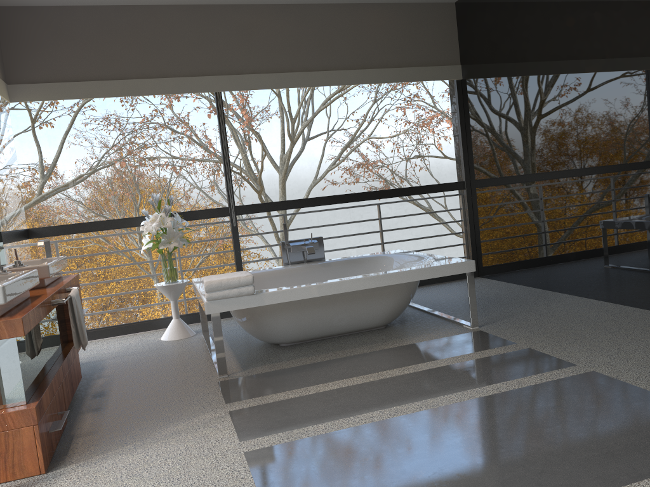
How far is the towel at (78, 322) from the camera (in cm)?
343.4
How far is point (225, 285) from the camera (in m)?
3.657
